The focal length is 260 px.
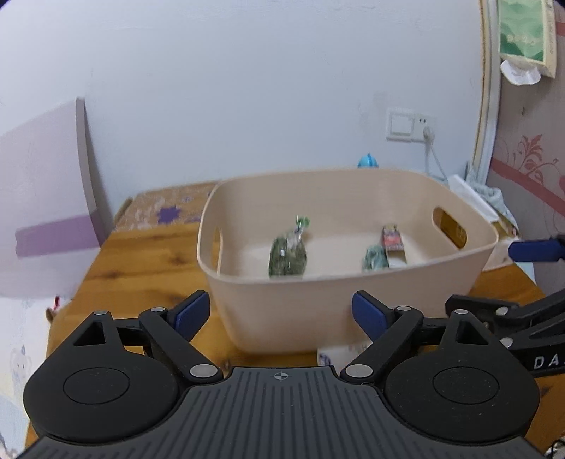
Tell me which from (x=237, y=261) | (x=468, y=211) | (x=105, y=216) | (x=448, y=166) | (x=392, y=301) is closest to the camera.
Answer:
(x=392, y=301)

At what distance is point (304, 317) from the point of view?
0.197 metres

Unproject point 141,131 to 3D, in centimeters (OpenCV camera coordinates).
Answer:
(-34.4, -24.6, 54.6)

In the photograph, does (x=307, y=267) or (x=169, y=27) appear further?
(x=169, y=27)

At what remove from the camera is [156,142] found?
568 mm

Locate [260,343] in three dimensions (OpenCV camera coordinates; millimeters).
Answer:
(-19, 100, 223)

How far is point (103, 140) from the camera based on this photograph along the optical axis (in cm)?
53.1

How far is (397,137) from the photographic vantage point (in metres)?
0.658

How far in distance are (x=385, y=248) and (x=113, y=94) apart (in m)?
0.662

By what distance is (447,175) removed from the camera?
0.750 metres

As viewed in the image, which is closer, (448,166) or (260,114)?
(260,114)

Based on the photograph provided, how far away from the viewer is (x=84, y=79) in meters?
0.432

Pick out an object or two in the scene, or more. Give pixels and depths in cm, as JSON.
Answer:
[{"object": "beige bin", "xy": [317, 310], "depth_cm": 19.3}, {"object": "colourful carton", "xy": [393, 243], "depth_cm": 31.4}, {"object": "wooden tabletop", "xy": [141, 261], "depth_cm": 38.2}, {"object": "green packet", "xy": [287, 252], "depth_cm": 33.0}]

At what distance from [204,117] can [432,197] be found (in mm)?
507

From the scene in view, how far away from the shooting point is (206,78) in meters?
0.512

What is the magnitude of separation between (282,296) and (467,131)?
0.879 meters

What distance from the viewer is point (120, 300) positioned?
0.308m

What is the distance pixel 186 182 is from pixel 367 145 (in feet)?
1.605
